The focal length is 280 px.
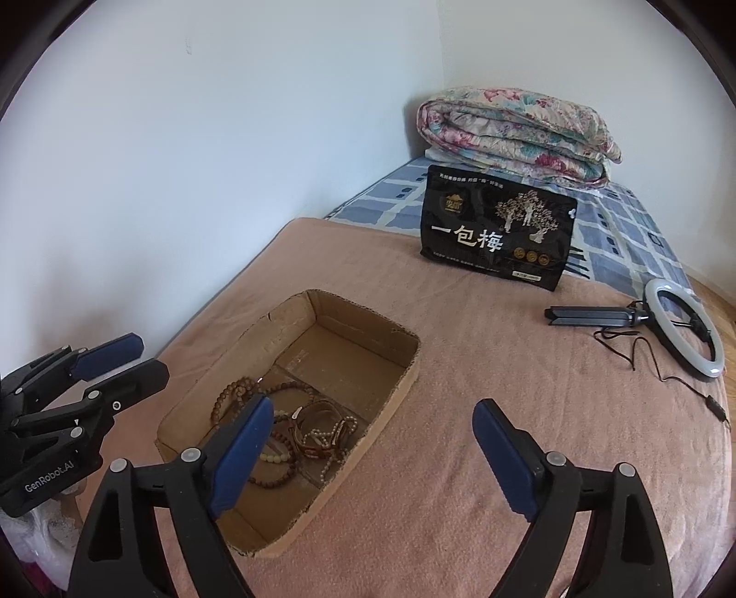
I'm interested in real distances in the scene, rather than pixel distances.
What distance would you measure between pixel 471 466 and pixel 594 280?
430 mm

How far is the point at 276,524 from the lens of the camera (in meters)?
0.203

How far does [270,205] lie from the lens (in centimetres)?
51.3

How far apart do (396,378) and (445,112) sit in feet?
3.046

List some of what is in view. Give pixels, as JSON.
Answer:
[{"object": "thin pearl strand", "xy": [329, 435]}]

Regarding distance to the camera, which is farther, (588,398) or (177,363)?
(177,363)

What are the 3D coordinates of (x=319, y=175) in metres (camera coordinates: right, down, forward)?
(-0.121, -0.342, 0.600)

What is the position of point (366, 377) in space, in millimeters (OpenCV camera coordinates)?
(-4, 64, 311)

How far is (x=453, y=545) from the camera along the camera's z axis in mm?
181

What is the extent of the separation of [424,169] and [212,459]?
0.988 m

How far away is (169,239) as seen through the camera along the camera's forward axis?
1.156 feet

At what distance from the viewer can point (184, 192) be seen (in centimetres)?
34.6

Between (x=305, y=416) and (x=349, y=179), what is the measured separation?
2.128 feet

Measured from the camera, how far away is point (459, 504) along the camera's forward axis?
20.9cm

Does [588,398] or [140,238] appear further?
[140,238]

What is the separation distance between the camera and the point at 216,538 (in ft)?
0.138

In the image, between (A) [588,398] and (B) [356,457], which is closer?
(B) [356,457]

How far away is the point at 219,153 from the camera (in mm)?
371
